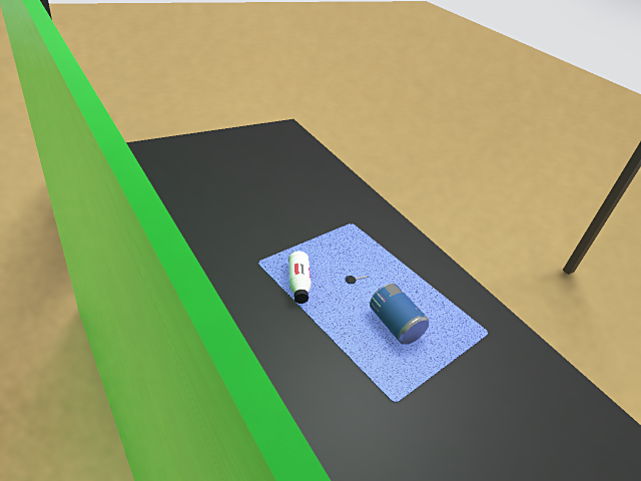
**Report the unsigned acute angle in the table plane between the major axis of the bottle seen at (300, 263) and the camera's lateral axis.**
85 deg.

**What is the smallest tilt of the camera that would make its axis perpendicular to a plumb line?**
39 deg.

